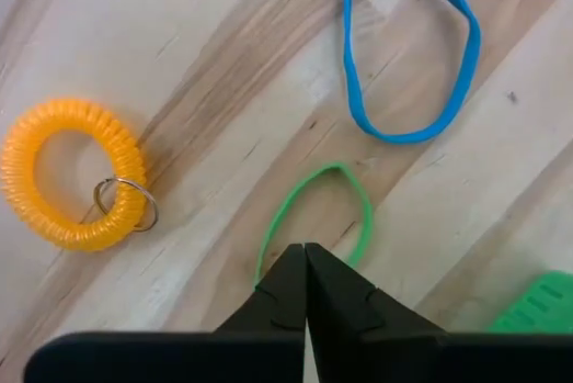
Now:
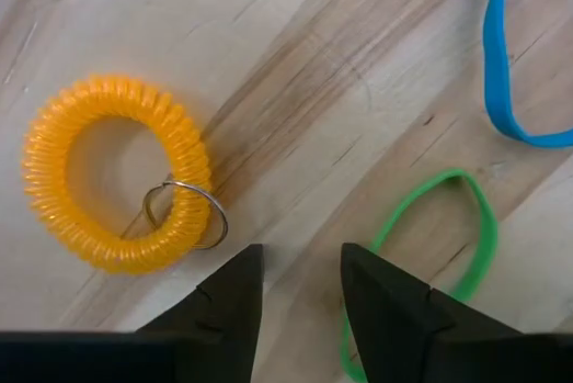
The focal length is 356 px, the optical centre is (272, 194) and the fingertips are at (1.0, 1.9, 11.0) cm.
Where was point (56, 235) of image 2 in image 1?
[26, 222]
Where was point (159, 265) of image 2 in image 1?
[108, 243]
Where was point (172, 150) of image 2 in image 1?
[112, 154]
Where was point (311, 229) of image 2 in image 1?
[229, 213]
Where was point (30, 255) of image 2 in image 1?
[7, 240]
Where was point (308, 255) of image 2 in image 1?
[229, 232]
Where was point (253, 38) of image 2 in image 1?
[173, 67]
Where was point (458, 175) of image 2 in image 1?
[336, 167]
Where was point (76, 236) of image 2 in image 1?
[42, 222]
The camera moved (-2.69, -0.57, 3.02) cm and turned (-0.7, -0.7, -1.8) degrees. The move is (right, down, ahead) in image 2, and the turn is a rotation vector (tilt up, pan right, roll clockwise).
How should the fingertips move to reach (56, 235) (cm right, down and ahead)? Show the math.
In image 1: (26, 222)
Lens distortion: small
With the camera's turn undone = (26, 222) rotated by (0.7, 0.7, 1.8) degrees = (32, 210)
Shift in y = 210 - 235 = -25 px
Pixels from centre = 210 - 194 = 16 px
Depth = (focal length · move down - pixels from centre · move ahead) / shift = (356 · (-0.57) - 16 · 3.02) / (-25) = (-202.92 - 48.32) / (-25) = -251.24 / (-25) = 10.0 cm
Right of the camera = (x - centre x) · depth / focal length = (56 - 272) · 10.0 / 356 = -6.1 cm
Down from the camera = (y - centre y) · depth / focal length = (235 - 194) · 10.0 / 356 = 1.2 cm
Offset = (right, down, depth) - fingertips = (-6.1, 1.2, 10.0) - (1.0, 1.9, 11.0) = (-7.1, -0.7, -1.0) cm
Would the fingertips close on that exact spot? no
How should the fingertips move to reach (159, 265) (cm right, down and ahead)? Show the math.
In image 1: (108, 243)
Lens distortion: small
With the camera's turn undone = (108, 243) rotated by (0.7, 0.7, 1.8) degrees = (112, 233)
Shift in x = 112 - 159 = -47 px
Pixels from centre = 112 - 272 = -160 px
Depth = (focal length · move right - pixels from centre · move ahead) / shift = (356 · (-2.69) - (-160) · 3.02) / (-47) = (-957.64 - (-483.2)) / (-47) = -474.44 / (-47) = 10.1 cm
Right of the camera = (x - centre x) · depth / focal length = (159 - 272) · 10.1 / 356 = -3.2 cm
Down from the camera = (y - centre y) · depth / focal length = (265 - 194) · 10.1 / 356 = 2.0 cm
Offset = (right, down, depth) - fingertips = (-3.2, 2.0, 10.1) - (1.0, 1.9, 11.0) = (-4.2, 0.1, -0.9) cm
Would the fingertips close on that exact spot? maybe
